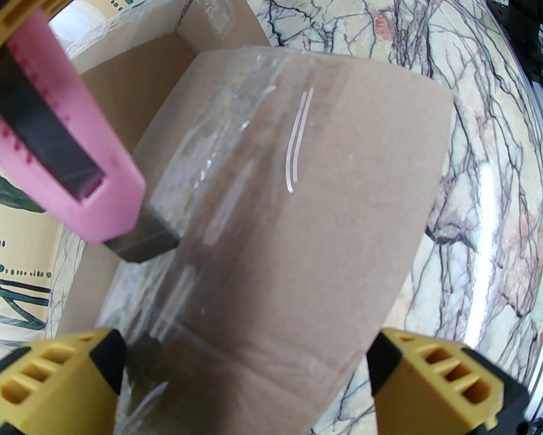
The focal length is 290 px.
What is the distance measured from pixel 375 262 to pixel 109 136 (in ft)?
0.25

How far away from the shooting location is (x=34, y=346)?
62 mm

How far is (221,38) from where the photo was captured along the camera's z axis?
0.21 meters

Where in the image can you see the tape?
[212,139]

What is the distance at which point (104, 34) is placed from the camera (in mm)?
212

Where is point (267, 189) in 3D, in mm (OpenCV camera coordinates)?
(7, -6, 94)

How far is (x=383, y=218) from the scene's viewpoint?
77mm

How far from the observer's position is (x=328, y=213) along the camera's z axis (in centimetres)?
8.4

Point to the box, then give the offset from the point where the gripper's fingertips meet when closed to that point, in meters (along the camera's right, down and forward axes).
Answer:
[340, 221], offset (0.033, -0.042, -0.010)

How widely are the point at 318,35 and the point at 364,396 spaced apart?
422 mm

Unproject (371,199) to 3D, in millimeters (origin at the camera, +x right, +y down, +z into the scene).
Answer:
(38, -3, 80)

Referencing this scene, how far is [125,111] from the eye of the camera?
10.93 inches

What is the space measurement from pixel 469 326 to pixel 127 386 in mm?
249

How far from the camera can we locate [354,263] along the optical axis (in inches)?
3.00

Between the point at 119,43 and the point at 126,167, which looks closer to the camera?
the point at 126,167

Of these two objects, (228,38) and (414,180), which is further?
(228,38)

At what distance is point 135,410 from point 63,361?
0.04m

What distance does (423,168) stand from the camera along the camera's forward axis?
0.08 m

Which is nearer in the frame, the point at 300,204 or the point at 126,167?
the point at 126,167
